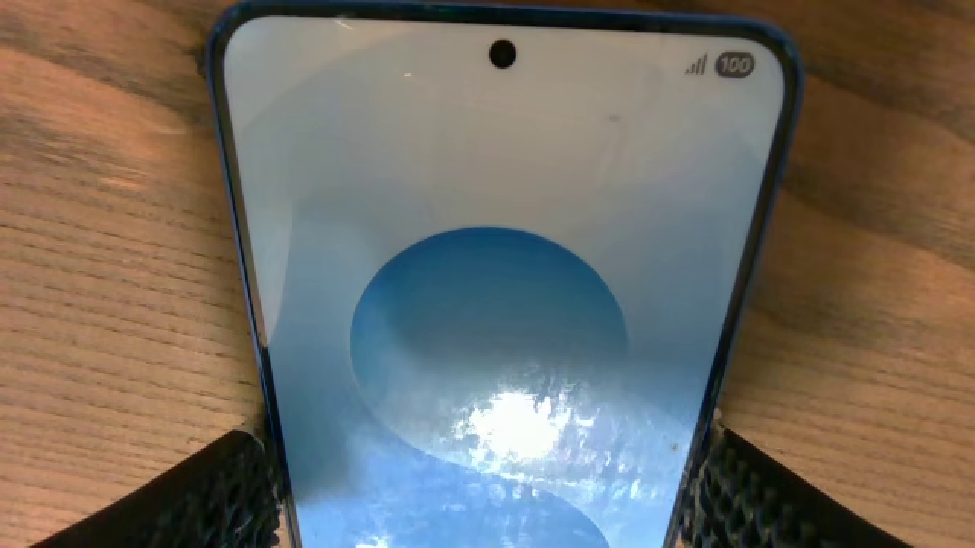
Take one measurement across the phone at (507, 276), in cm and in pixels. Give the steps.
Real size ≈ 7.8 cm
Endpoints: (243, 273), (747, 280)
Size in the image = √((747 − 243)² + (280 − 273)²) = 504 px
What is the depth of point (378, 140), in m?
0.067
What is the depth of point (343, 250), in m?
0.074
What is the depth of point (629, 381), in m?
0.083
